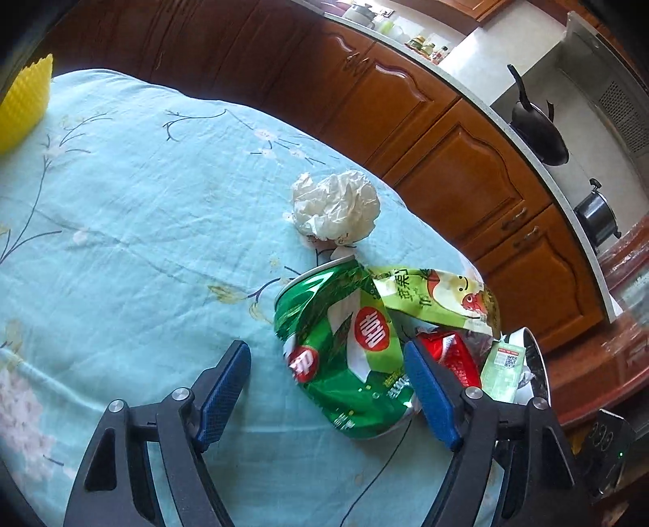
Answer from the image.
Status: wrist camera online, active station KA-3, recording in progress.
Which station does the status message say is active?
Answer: The active station is KA-3.
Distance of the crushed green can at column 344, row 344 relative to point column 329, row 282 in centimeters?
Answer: 3.6 centimetres
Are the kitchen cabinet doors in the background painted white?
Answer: No, the cabinet doors are a reddish-brown wood colour.
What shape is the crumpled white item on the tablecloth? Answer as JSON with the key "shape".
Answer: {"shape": "roughly round ball"}
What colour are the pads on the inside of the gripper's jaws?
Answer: The pads on the gripper's jaws are blue.
